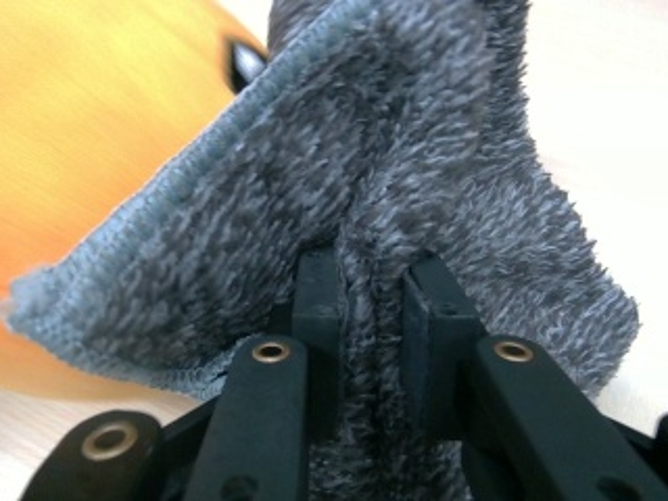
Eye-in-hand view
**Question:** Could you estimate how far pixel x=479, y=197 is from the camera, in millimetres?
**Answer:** 123 millimetres.

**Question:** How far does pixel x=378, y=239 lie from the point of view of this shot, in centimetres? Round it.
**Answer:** 9 centimetres.

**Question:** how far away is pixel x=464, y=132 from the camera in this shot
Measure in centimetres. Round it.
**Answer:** 10 centimetres.

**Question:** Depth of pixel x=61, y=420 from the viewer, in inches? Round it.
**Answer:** 6 inches.

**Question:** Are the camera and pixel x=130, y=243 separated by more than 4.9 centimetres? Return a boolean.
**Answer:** True

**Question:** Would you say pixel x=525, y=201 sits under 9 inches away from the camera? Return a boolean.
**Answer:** True

